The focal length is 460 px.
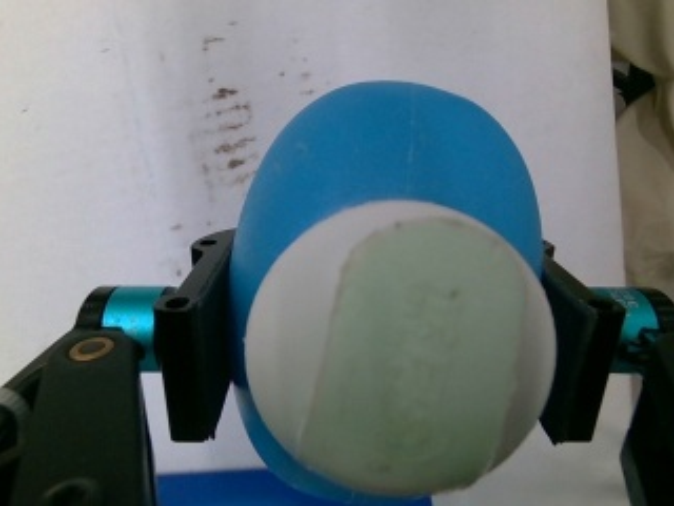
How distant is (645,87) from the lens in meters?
0.443

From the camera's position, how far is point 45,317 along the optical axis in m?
0.326

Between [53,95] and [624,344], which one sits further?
[53,95]

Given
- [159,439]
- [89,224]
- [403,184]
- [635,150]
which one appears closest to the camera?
[403,184]

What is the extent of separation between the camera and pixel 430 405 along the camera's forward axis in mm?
61

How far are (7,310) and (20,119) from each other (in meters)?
0.138

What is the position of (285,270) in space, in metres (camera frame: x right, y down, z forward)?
(-0.007, 0.003, 0.065)

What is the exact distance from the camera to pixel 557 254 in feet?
0.980

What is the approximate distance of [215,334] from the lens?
85mm

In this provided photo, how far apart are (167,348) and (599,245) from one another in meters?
0.296

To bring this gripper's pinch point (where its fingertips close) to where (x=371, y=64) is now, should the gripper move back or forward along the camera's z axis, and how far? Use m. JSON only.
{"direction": "forward", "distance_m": 0.172}

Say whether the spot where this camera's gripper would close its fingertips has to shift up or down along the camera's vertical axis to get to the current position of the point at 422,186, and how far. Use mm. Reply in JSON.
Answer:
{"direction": "up", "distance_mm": 19}

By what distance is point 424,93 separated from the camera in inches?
3.46

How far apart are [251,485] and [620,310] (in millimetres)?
310

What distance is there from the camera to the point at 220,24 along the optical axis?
0.286 metres

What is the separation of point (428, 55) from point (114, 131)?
0.689ft

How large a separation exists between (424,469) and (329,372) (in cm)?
1.9

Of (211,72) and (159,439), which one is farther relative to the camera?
(159,439)

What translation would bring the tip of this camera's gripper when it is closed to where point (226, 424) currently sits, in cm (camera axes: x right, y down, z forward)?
(-8.8, 11.8, 21.7)

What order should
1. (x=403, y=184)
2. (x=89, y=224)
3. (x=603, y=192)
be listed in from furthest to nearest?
(x=89, y=224), (x=603, y=192), (x=403, y=184)

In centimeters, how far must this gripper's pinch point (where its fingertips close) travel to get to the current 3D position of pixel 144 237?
24.3

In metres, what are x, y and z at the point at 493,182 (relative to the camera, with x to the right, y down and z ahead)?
(0.028, -0.013, 0.083)

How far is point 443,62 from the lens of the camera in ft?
0.930

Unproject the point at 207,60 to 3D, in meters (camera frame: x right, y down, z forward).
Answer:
(-0.083, -0.124, 0.290)

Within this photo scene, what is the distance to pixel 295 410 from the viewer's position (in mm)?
63

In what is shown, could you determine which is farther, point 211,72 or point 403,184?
point 211,72

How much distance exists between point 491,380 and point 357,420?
19mm
